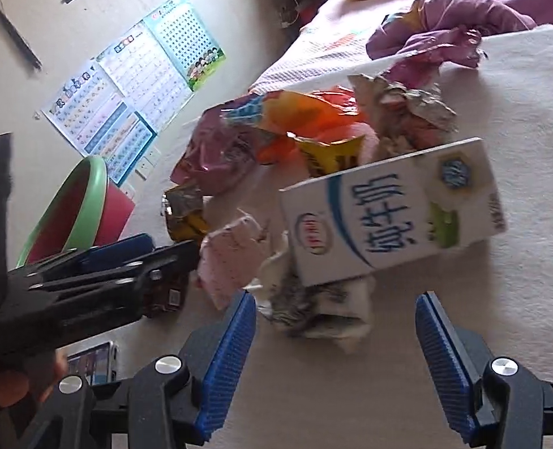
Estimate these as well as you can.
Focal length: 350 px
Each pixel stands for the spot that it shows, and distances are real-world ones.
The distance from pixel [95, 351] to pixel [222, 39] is 229.8cm.
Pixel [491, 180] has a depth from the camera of 14.9cm.
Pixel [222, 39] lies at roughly 212.3cm from the camera.
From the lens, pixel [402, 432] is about 14.2cm away.
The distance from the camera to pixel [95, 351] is 29.2cm.
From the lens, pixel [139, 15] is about 160.3cm away.
